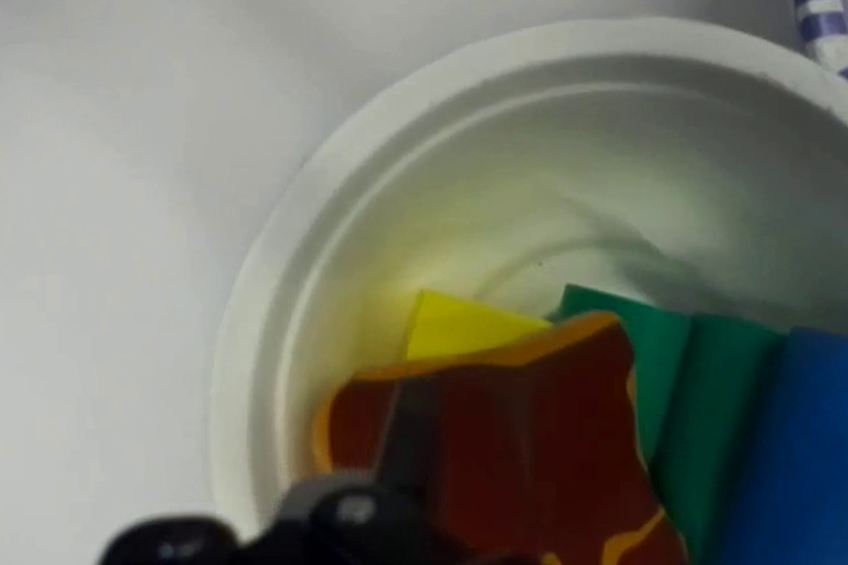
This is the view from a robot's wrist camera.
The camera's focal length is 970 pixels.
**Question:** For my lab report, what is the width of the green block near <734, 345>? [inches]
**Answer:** Approx. 0.7 in.

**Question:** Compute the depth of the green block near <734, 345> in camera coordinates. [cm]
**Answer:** Approx. 22.4 cm.

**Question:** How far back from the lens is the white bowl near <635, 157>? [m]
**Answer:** Approx. 0.215 m.

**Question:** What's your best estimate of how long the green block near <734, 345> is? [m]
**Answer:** Approx. 0.049 m.

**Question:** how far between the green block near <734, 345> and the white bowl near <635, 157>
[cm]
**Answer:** Approx. 4.9 cm.

